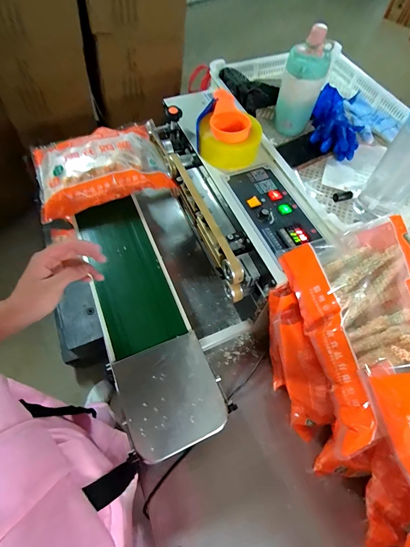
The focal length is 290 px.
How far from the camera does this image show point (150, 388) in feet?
1.56

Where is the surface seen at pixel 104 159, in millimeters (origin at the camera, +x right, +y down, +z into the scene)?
(-207, -235, 599)

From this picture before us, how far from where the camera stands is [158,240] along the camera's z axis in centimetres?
88.6

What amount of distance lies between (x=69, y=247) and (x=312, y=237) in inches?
15.27

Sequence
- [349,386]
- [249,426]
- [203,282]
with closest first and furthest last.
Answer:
[349,386]
[249,426]
[203,282]

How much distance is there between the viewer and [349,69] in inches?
31.01

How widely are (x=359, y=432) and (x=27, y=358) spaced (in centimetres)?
126.5

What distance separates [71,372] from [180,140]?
1145 mm

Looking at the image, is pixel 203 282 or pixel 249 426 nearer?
pixel 249 426

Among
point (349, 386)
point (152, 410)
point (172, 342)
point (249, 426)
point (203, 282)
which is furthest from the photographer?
point (203, 282)

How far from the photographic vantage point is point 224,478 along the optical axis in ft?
1.80

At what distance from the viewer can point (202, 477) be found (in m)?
0.55

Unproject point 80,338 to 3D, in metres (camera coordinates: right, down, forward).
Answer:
(-0.494, 0.258, 1.146)

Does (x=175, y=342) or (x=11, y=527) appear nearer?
(x=11, y=527)

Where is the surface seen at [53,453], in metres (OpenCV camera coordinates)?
(-0.134, 0.159, 0.256)

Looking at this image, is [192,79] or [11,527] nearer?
[11,527]

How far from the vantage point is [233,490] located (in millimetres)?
538

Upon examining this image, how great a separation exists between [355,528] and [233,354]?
370 millimetres

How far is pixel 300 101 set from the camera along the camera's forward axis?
2.029ft

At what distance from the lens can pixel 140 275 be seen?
2.503 ft

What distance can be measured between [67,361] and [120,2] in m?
1.46

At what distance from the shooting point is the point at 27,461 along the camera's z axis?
0.747ft

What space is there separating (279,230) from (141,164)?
340mm
